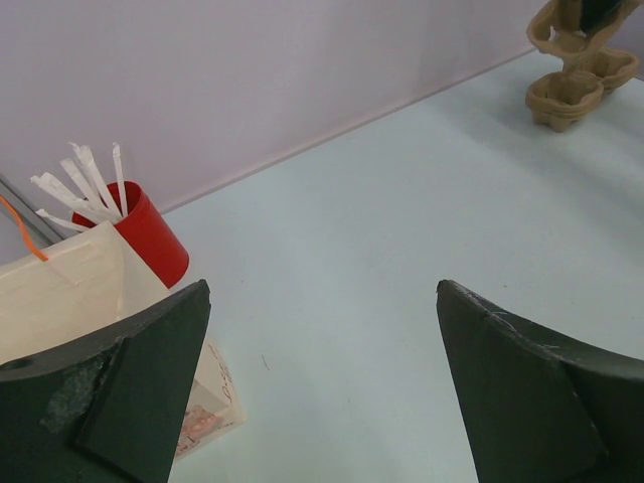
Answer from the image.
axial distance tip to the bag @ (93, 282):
128 millimetres
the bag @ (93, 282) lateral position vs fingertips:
left: 219 millimetres
